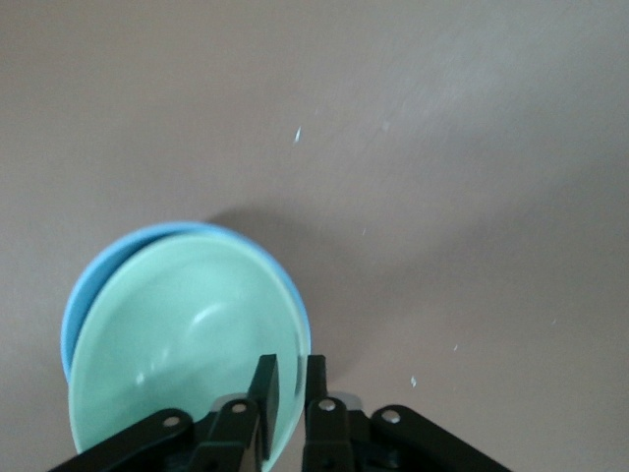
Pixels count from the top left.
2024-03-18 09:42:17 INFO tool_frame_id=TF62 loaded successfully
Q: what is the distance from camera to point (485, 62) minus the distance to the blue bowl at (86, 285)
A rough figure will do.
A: 4 cm.
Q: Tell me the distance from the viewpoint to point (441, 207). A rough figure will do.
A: Point (441, 207) sits about 26 cm away.
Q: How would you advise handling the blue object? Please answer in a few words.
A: Grasp it gently by the edge
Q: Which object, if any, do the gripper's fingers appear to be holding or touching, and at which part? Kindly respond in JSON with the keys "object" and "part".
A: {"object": "light green bowl", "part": "rim"}
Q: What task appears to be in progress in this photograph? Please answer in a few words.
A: Stacking or unstacking bowls
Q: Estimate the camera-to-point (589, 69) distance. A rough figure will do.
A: Close to 25 cm.
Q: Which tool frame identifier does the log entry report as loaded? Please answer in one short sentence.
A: The tool frame identifier is TF62.
